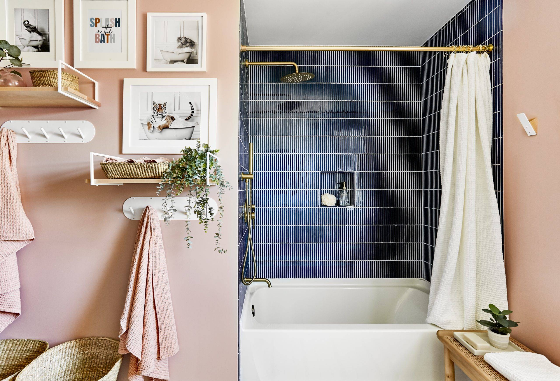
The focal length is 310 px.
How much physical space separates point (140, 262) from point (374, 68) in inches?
84.7

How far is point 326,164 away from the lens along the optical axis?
8.09ft

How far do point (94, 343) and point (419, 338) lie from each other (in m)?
1.65

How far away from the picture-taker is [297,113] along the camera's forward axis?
2.46m

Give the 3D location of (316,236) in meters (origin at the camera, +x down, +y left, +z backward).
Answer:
(0.36, -0.29, -2.48)

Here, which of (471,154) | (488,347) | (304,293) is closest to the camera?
(488,347)

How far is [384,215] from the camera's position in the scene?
2.47 metres

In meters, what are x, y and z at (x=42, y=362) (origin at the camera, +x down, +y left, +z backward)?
(0.78, 1.08, -1.42)

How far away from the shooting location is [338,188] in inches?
97.9

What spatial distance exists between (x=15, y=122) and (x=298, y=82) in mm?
1698

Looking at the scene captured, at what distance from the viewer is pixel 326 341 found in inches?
64.7

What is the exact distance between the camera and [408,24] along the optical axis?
2.19m

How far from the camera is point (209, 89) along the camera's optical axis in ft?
5.08

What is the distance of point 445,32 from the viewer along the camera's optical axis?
7.15ft

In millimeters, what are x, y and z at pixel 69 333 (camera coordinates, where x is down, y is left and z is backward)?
(710, 1045, -1557)

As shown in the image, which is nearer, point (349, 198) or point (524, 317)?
point (524, 317)

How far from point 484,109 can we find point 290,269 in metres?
1.68

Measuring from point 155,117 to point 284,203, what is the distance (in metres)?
1.22

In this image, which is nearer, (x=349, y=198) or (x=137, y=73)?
(x=137, y=73)

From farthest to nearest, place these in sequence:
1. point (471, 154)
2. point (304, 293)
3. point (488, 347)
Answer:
point (304, 293)
point (471, 154)
point (488, 347)

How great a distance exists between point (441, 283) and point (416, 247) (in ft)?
2.65

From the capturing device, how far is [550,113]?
1.35 m

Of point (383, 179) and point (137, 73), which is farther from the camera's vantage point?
point (383, 179)
